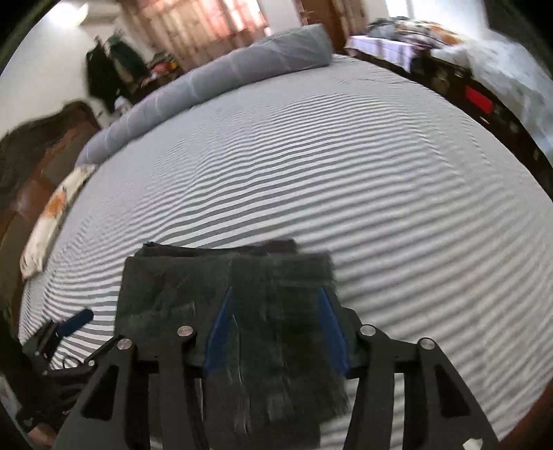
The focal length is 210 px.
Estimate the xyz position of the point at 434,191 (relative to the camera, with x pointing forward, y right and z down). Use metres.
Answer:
(0.212, 0.204, -0.055)

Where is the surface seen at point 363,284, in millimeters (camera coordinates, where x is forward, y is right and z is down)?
(183, 82, 47)

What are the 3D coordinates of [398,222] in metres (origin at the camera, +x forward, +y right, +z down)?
(0.206, 0.136, -0.013)

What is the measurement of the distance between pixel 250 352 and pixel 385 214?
196 millimetres

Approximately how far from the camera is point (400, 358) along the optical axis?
6.0 centimetres

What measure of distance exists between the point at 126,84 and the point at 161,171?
85.76 inches

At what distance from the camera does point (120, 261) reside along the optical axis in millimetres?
297

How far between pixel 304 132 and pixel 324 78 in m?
0.42

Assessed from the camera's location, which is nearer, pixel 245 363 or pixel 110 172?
pixel 245 363

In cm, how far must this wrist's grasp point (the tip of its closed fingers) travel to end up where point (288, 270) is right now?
4.1

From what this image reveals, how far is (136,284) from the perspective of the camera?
203 millimetres

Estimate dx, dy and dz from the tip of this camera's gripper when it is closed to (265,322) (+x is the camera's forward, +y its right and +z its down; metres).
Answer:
(0.021, -0.008, 0.029)

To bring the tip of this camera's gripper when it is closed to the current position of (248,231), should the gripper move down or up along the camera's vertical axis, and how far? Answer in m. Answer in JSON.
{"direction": "up", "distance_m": 0.040}

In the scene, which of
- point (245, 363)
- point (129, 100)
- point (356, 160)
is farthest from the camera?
point (129, 100)

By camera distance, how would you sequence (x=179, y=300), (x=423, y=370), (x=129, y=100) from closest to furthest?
(x=423, y=370) → (x=179, y=300) → (x=129, y=100)

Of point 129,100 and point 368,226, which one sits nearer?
point 368,226

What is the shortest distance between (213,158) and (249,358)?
36.2 cm

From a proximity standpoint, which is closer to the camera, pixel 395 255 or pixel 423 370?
pixel 423 370

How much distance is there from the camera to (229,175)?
33.4 centimetres

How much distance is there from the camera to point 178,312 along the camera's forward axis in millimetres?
171

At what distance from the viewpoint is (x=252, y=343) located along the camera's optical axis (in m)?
0.14

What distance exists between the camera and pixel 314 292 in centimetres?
15.4

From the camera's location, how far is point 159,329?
0.17 meters

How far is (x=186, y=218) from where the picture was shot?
30.2cm

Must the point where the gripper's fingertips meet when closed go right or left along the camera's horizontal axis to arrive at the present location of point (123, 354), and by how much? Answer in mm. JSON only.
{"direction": "left", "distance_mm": 60}

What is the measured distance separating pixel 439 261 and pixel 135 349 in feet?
0.81

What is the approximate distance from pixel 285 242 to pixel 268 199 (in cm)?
7.6
